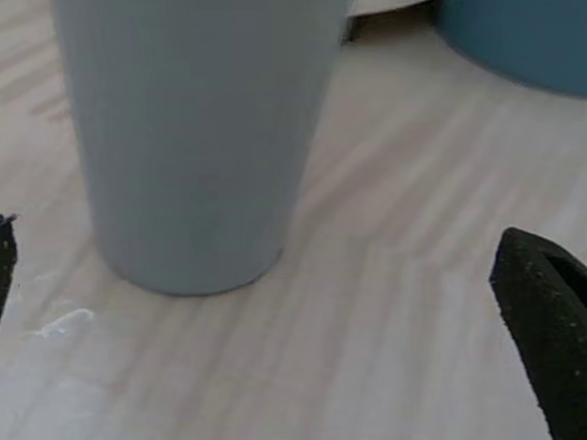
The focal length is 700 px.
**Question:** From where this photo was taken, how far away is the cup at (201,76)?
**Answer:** 6.0 inches.

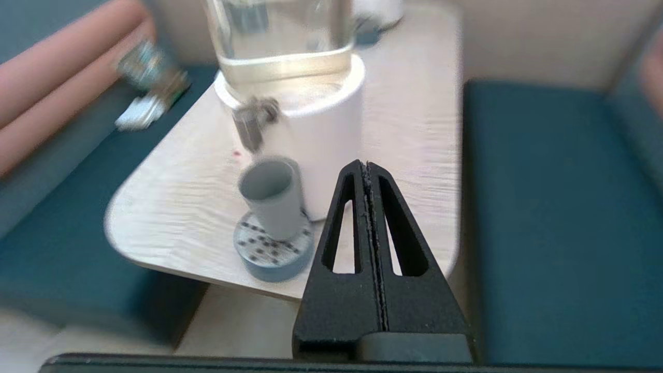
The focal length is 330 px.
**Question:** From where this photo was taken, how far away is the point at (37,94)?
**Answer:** 40.4 inches.

